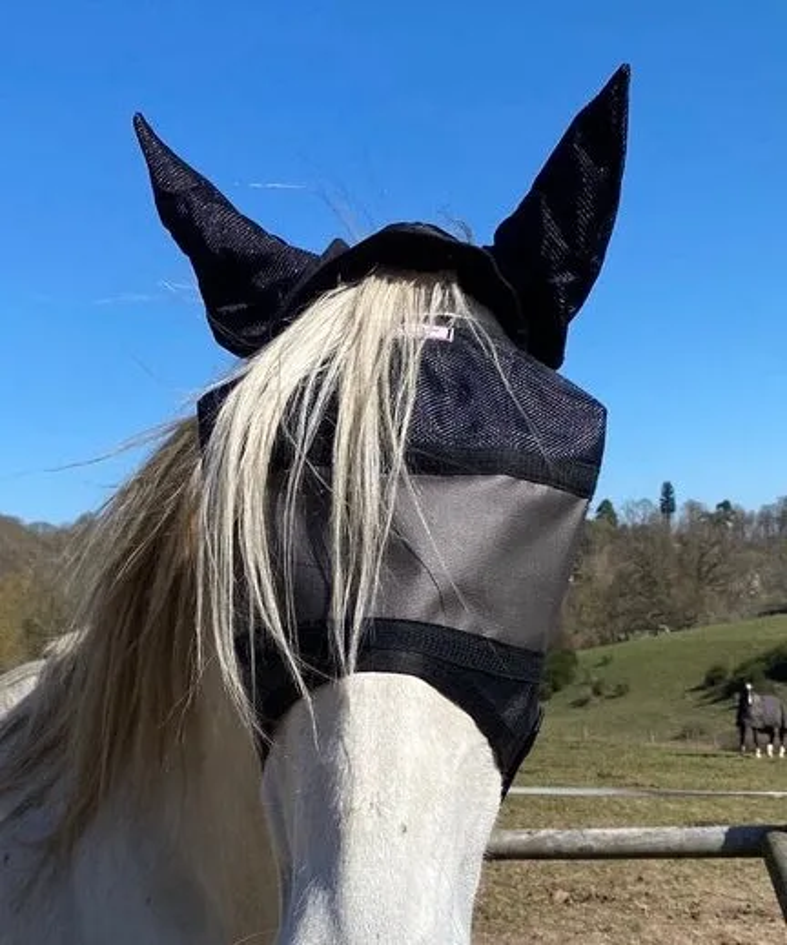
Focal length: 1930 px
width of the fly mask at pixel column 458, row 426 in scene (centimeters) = 27
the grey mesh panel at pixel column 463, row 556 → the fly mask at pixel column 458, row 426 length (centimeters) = 9
